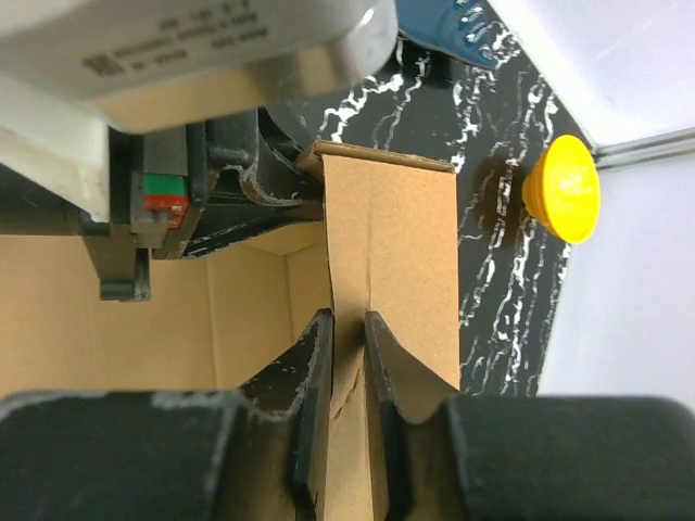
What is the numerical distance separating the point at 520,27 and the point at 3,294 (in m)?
0.582

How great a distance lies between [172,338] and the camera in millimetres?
276

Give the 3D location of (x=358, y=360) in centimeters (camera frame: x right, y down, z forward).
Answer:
(0.2, 3.2, 14.4)

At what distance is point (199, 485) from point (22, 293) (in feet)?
0.848

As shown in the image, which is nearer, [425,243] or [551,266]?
[425,243]

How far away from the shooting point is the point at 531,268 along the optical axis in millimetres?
525

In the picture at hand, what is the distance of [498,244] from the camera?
487 mm

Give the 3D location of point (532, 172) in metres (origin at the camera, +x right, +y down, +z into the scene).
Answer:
(0.209, -0.107, 0.488)

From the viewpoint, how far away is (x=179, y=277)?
279 mm

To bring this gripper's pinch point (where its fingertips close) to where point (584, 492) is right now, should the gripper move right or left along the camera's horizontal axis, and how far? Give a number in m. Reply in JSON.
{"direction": "right", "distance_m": 0.018}

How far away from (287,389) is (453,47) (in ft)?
1.409

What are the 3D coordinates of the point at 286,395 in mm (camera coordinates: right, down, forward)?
(-12, 24, 78)

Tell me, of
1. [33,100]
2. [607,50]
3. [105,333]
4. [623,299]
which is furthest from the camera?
[623,299]

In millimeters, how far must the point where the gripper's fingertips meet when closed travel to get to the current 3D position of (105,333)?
180

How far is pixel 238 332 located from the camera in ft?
0.993

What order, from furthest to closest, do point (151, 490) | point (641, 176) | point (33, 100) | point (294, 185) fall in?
point (641, 176) → point (294, 185) → point (33, 100) → point (151, 490)

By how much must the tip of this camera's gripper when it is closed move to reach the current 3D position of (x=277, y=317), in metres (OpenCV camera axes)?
(-0.054, 0.020, 0.172)

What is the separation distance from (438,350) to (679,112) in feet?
2.066

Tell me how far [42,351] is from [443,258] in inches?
8.85

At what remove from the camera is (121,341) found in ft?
0.845

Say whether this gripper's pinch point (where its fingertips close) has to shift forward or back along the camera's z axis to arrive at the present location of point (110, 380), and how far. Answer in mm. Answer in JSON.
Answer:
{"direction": "forward", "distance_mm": 105}

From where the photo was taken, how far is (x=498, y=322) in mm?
485

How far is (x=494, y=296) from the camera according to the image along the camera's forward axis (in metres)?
0.480

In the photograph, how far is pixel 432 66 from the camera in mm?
429

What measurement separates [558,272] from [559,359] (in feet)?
0.378

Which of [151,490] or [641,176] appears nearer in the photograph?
[151,490]

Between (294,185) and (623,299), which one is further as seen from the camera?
(623,299)
